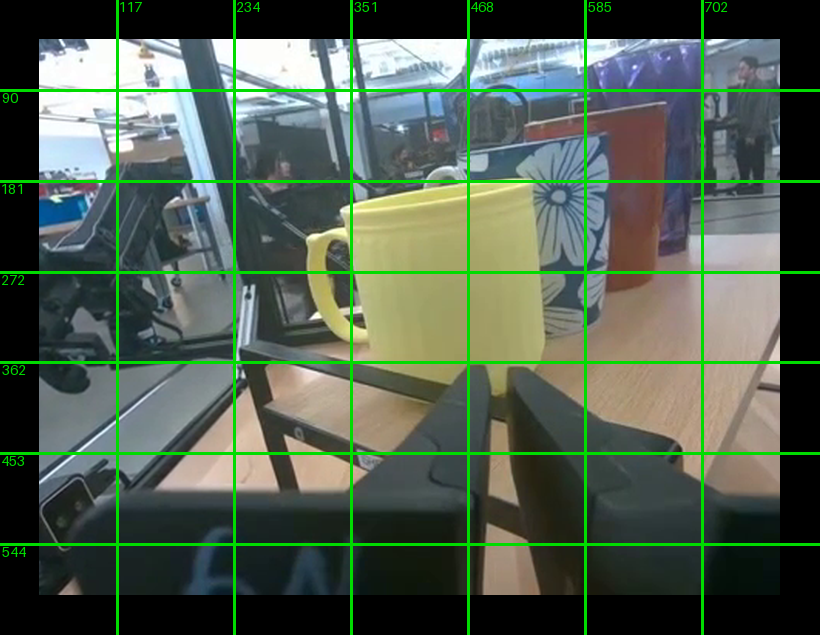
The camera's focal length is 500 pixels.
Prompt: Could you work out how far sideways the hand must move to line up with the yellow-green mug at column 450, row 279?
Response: 0.007 meters to the left

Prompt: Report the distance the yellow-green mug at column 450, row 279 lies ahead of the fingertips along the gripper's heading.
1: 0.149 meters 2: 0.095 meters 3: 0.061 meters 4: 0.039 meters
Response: 2

